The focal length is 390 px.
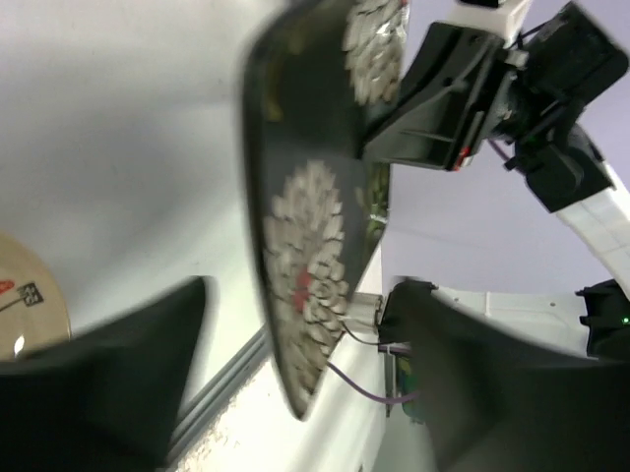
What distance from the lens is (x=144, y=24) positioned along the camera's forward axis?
0.894 ft

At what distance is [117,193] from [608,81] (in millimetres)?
376

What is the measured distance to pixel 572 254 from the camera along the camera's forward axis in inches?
29.57

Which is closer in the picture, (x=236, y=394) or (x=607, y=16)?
(x=236, y=394)

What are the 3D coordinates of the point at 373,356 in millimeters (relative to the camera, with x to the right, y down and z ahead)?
(136, 280, 931)

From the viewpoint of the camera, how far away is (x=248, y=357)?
16.84 inches

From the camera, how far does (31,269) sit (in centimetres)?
20.5

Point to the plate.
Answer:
(305,246)

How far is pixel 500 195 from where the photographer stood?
30.11 inches

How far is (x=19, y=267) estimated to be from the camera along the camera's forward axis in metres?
0.20

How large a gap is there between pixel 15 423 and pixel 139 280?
24.5 cm

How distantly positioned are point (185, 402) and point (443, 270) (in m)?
0.82

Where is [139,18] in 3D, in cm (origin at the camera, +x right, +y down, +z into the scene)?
(-12.6, -15.8, 26.9)

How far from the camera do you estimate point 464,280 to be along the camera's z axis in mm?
859

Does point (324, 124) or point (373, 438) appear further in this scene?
point (373, 438)

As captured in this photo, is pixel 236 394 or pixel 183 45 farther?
pixel 236 394

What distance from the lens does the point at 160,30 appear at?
28.6 centimetres

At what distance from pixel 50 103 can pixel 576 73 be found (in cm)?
36.8
